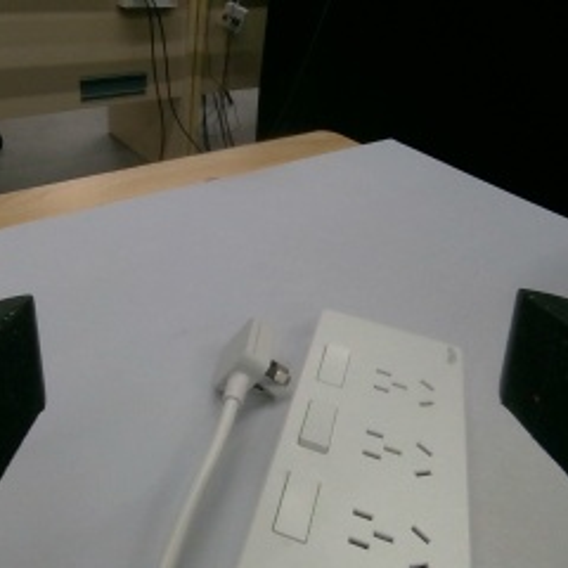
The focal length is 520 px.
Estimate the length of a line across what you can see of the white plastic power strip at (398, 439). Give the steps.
True size: about 9.1 cm
Endpoints: (280, 439), (465, 439)
Apparent size = 465 - 280 = 185 px
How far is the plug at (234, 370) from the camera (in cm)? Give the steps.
True size: about 3.6 cm
Endpoints: (213, 380), (271, 354)
Apparent size = sqrt((271 - 213)^2 + (380 - 354)^2) = 64 px
Depth = focal length * true size / apparent size = 520 * 3.6 / 64 = 29.2 cm
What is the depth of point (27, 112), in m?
1.398
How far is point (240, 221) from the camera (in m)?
0.448
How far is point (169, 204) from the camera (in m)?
0.459
